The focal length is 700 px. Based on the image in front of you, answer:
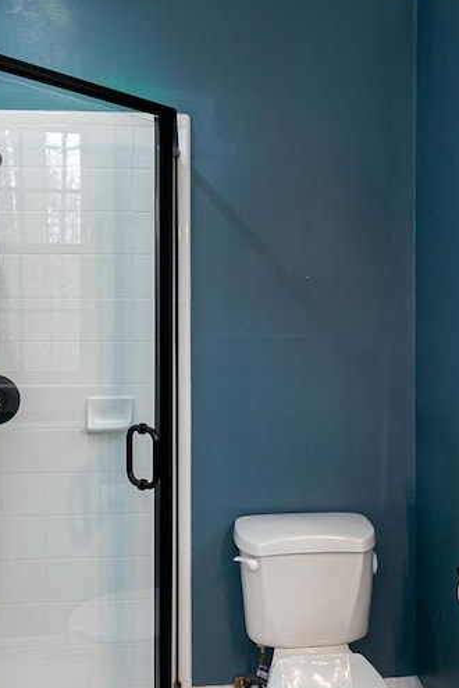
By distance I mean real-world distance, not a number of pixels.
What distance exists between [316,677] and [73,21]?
6.96ft

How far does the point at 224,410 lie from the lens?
2.34m

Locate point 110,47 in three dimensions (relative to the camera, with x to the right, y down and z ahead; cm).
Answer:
(-39, -98, 226)

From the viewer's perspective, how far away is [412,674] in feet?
7.97

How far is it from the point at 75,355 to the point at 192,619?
42.8 inches

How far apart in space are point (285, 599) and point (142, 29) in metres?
1.85

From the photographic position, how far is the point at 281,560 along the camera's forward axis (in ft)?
6.93

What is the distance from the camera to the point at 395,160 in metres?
2.30

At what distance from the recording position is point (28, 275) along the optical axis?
1675 millimetres

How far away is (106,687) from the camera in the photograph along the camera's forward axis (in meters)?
1.95

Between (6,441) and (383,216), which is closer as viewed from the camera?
(6,441)

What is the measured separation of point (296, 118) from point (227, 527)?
4.53 ft

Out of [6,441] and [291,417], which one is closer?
[6,441]

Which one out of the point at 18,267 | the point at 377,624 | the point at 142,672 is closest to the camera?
the point at 18,267

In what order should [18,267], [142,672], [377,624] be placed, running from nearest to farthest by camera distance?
[18,267] → [142,672] → [377,624]

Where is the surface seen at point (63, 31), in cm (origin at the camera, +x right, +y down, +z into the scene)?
(-54, -102, 225)

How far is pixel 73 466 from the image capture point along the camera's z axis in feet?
6.26

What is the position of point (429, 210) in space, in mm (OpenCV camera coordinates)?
(639, -428, 2171)

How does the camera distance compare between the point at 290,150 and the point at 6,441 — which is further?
the point at 290,150

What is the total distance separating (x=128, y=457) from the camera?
1932mm

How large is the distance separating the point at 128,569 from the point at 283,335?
0.86 metres

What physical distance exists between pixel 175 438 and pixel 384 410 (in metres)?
0.70

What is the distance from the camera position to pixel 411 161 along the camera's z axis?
7.55ft
